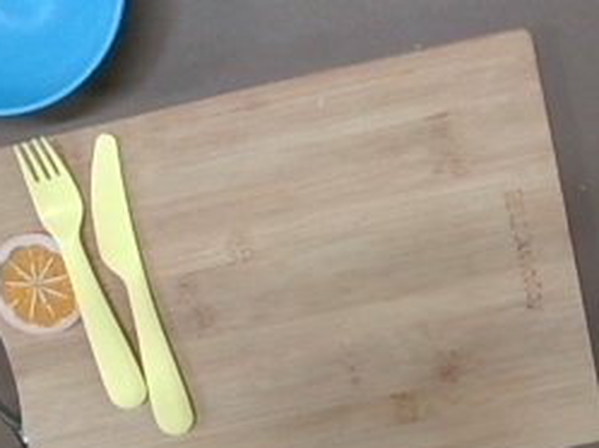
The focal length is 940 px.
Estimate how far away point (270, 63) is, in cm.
51.2
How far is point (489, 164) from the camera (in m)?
0.507
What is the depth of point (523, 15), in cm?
50.6
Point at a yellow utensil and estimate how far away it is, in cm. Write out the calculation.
Position in the image: (58, 201)
Endpoints: (34, 140), (136, 406)
Size in the image = √((136 - 34)² + (406 - 140)²) = 285 px
Real size ≈ 15.8 cm
Depth = focal length × real size / size in the image = 940 × 15.8 / 285 = 52.1 cm
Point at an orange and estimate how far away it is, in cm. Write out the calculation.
Position in the image: (30, 283)
Endpoints: (14, 240), (45, 333)
Size in the image = √((45 - 14)² + (333 - 240)²) = 98 px
Real size ≈ 5.5 cm
Depth = focal length × real size / size in the image = 940 × 5.5 / 98 = 52.8 cm
